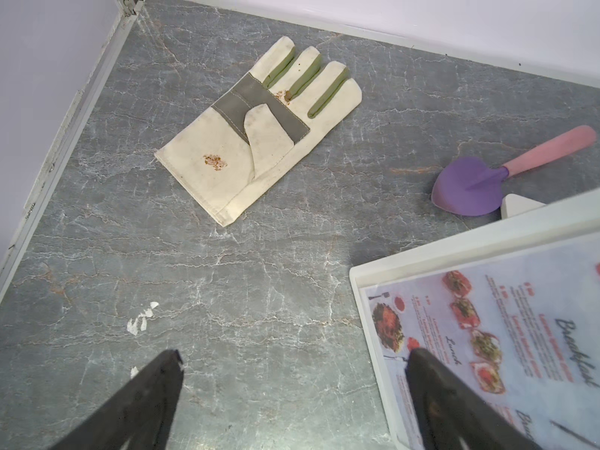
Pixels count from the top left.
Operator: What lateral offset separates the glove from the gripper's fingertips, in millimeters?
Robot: 31 millimetres to the left, more or less.
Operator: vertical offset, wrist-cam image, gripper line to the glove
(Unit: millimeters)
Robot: Go 44 millimetres up.
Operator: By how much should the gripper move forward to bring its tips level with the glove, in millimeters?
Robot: Estimated 281 millimetres.
